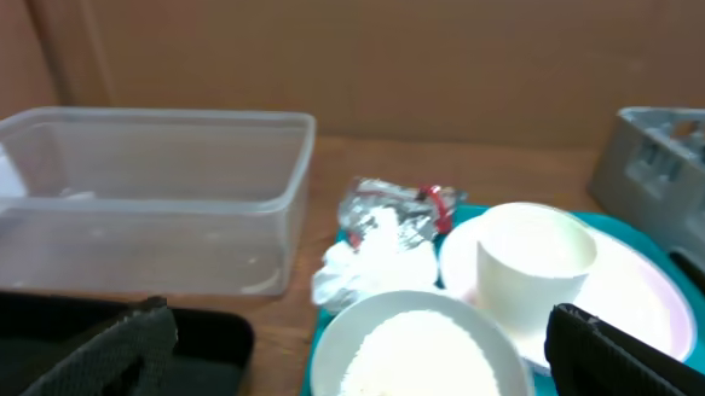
(1) Are the gripper fingertips closer than 9 cm to the bowl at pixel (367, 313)? Yes or no?
Solution: No
(2) To point the jaws dead-on at the black tray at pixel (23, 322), how much should they move horizontally and vertically in the gripper's own frame, in centimeters?
Solution: 23.9 cm to the left, then 14.0 cm down
(3) distance camera the black tray
In centimeters, please.
Solution: Approximately 27.5 cm
